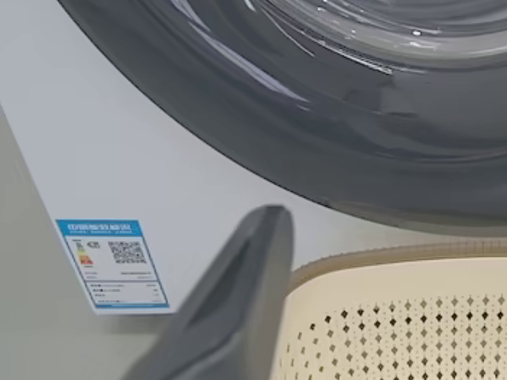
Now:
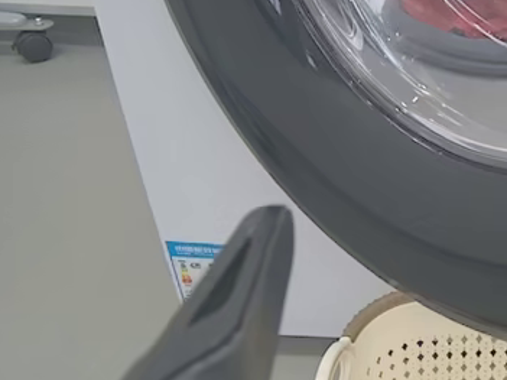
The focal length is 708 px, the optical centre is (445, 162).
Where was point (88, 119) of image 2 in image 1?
out of view
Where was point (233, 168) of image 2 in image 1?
[125, 136]
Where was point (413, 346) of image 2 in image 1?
[337, 317]
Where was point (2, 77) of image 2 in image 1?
out of view
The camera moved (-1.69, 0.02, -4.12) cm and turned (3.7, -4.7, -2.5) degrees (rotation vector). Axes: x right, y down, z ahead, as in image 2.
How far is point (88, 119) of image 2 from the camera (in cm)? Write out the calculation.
Same point in image 1: out of view, so can't triangulate
Depth: about 102.2 cm
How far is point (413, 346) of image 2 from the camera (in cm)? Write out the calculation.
Same point in image 1: (337, 317)
Lens distortion: small
With the camera's turn undone = (337, 317) rotated by (-3.7, 4.7, 2.5) degrees = (387, 360)
Disparity in x = 387 - 413 = -26 px
Pixels from centre = 387 - 445 = -58 px
Depth = (focal length * move right - pixels from centre * move ahead) / disparity = (708 * (-1.69) - (-58) * (-4.12)) / (-26) = (-1196.52 - 238.96) / (-26) = -1435.48 / (-26) = 55.2 cm
